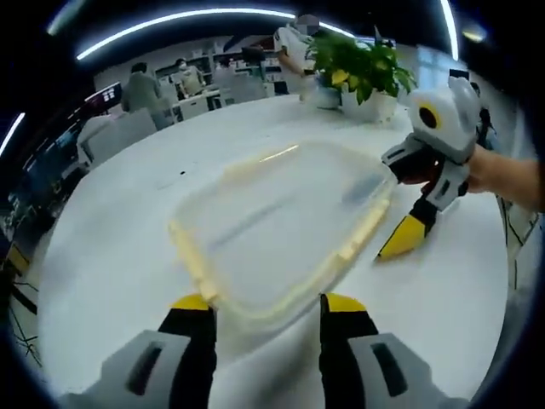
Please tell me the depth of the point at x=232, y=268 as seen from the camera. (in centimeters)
14.5 centimeters, roughly.
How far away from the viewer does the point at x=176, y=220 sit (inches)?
Close to 8.3 inches.
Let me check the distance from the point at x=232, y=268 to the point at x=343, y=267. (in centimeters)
Somewhere around 9.9 centimeters.
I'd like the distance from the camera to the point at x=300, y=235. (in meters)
It's 0.167 meters away.
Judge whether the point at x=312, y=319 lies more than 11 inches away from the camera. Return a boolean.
False
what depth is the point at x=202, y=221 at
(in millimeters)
It's about 202 millimeters away.
